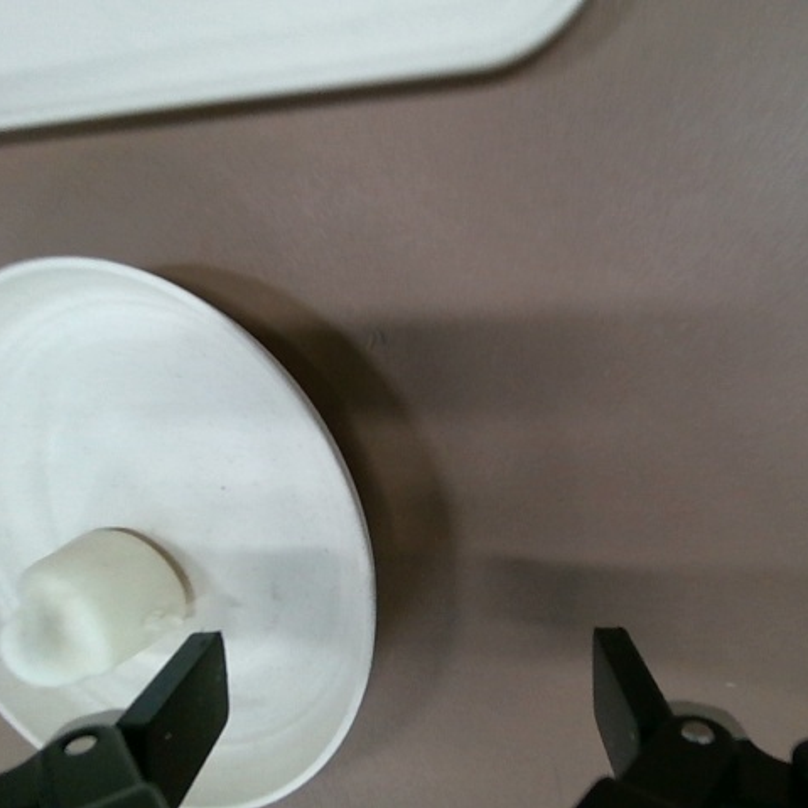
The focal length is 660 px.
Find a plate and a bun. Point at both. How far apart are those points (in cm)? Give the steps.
Plate: pixel (110, 424), depth ≈ 23.5 cm
Bun: pixel (86, 603), depth ≈ 22.2 cm
Difference across the image ≈ 6.1 cm
Depth difference = 23.5 − 22.2 = 1.3 cm
Total distance = √(difference across the image² + depth difference²) = √(6.1² + 1.3²) = 6.2 cm
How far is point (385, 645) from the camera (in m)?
0.221
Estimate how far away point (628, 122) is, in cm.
16.3
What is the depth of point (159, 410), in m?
0.225
